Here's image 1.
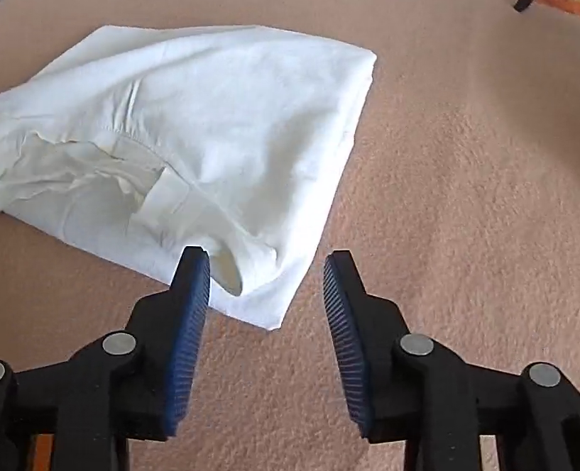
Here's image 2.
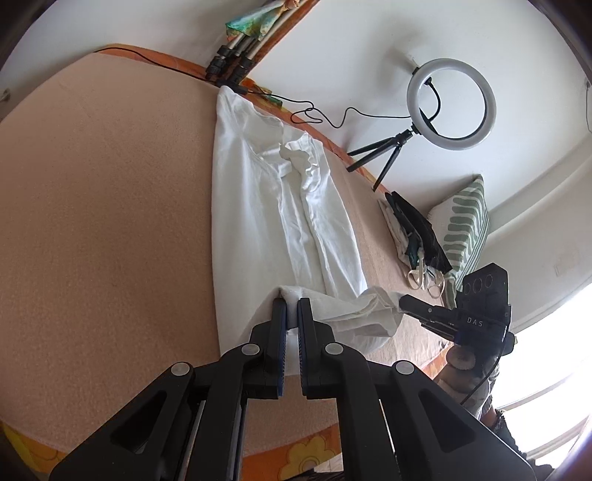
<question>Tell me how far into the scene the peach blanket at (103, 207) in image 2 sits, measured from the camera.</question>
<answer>13.4 cm</answer>
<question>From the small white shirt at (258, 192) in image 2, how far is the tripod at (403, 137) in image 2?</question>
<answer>46.3 cm</answer>
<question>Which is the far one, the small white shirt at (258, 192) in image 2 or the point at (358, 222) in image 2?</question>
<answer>the point at (358, 222) in image 2</answer>
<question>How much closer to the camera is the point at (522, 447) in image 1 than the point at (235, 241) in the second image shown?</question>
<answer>13.6 cm</answer>
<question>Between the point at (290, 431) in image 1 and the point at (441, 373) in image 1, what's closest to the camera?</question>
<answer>the point at (441, 373) in image 1</answer>
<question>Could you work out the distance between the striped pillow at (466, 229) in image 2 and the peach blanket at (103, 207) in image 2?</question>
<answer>111.0 cm</answer>
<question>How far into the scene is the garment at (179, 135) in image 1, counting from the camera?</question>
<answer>22.0 cm</answer>
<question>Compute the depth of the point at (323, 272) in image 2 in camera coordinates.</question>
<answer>26.5 cm</answer>
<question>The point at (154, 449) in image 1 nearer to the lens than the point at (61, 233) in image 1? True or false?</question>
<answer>true</answer>
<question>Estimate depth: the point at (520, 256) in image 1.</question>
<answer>20.4 cm</answer>
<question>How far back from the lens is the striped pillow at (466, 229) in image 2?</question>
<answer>77.3 cm</answer>
